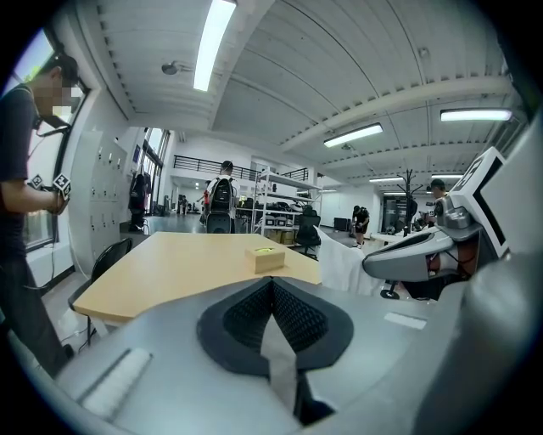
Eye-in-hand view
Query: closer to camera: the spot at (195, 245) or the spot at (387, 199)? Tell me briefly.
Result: The spot at (195, 245), I think.
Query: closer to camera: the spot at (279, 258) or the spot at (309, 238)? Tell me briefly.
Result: The spot at (279, 258), I think.
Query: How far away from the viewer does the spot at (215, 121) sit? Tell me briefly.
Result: I'd say 2.24 m.
